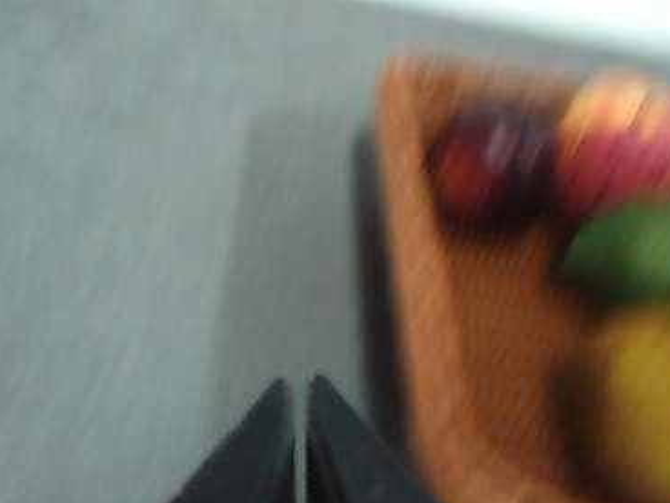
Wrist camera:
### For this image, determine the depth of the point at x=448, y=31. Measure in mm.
682 mm

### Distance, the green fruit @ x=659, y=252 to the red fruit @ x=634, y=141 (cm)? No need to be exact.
6 cm

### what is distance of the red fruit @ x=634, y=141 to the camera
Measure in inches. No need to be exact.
15 in

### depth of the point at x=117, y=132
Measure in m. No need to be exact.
0.44 m

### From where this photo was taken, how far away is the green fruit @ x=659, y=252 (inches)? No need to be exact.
14 in

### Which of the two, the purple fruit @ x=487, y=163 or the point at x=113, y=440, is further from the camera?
the purple fruit @ x=487, y=163

